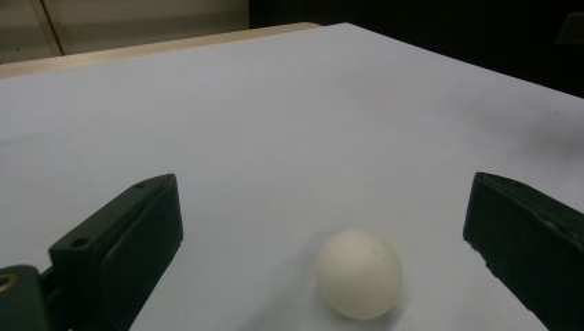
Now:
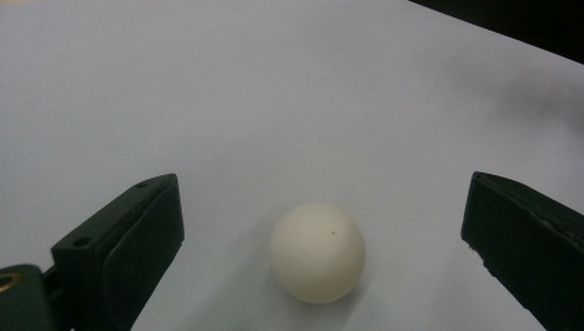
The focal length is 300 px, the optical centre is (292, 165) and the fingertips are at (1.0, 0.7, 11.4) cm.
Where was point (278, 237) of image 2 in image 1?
[325, 257]
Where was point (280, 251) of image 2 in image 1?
[327, 269]
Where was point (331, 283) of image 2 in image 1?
[373, 298]
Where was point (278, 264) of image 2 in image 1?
[326, 280]
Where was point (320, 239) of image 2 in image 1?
[362, 258]
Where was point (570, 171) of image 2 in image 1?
out of view
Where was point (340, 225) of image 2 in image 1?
[380, 247]
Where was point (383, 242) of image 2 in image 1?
[417, 269]
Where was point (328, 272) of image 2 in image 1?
[371, 288]
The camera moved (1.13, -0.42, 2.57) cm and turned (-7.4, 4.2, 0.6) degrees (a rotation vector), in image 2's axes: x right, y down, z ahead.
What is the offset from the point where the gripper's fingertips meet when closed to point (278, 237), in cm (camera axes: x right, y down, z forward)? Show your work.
Match in image 1: (325, 257)
Lens distortion: small
Without the rotation = (325, 257) rotated by (7.4, -4.2, -0.6) degrees = (303, 215)
Shift in x = 303 - 278 = 25 px
Pixels from centre = 303 - 292 = 11 px
Depth = (focal length * move right - pixels from centre * move ahead) / shift = (300 * 1.13 - 11 * 2.57) / 25 = (339 - 28.27) / 25 = 310.73 / 25 = 12.4 cm
Right of the camera = (x - centre x) * depth / focal length = (278 - 292) * 12.4 / 300 = -0.6 cm
Down from the camera = (y - centre y) * depth / focal length = (237 - 165) * 12.4 / 300 = 3.0 cm
From the fingertips = (right, down, depth) - fingertips = (-0.6, 3.0, 12.4) - (1.0, 0.7, 11.4) = (-1.6, 2.3, 1.0) cm
Would closing now pinch that exact spot? no
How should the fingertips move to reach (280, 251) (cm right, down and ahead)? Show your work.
Match in image 1: (327, 269)
Lens distortion: small
Without the rotation = (327, 269) rotated by (7.4, -4.2, -0.6) degrees = (305, 227)
Shift in x = 305 - 280 = 25 px
Pixels from centre = 305 - 292 = 13 px
Depth = (focal length * move right - pixels from centre * move ahead) / shift = (300 * 1.13 - 13 * 2.57) / 25 = (339 - 33.41) / 25 = 305.59 / 25 = 12.2 cm
Right of the camera = (x - centre x) * depth / focal length = (280 - 292) * 12.2 / 300 = -0.5 cm
Down from the camera = (y - centre y) * depth / focal length = (251 - 165) * 12.2 / 300 = 3.5 cm
From the fingertips = (right, down, depth) - fingertips = (-0.5, 3.5, 12.2) - (1.0, 0.7, 11.4) = (-1.5, 2.8, 0.8) cm
Would closing now pinch that exact spot? no
